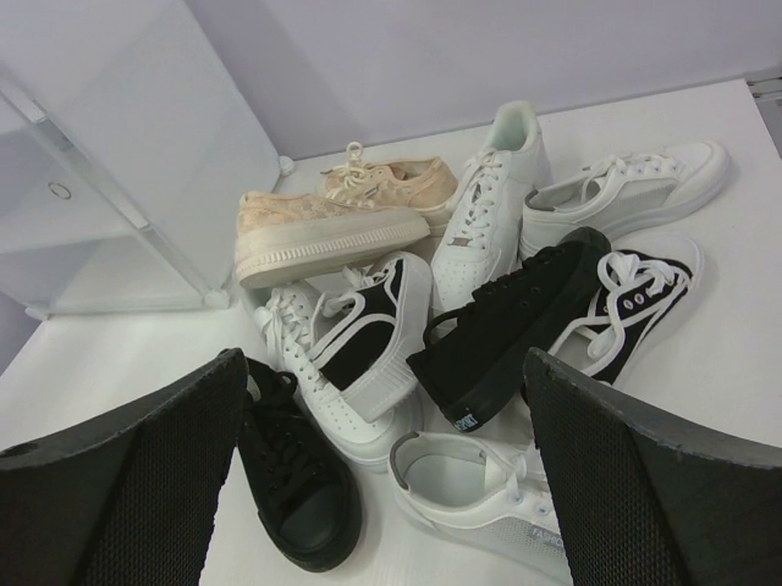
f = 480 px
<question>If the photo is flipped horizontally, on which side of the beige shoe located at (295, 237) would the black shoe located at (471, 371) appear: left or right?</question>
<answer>Left.</answer>
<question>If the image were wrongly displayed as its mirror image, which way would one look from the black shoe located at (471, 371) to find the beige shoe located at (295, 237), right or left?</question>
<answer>Right.</answer>
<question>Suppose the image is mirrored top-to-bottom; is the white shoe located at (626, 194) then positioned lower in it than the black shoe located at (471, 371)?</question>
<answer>Yes.</answer>
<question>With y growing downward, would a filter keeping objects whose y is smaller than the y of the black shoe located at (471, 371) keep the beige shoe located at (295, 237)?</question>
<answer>Yes.</answer>
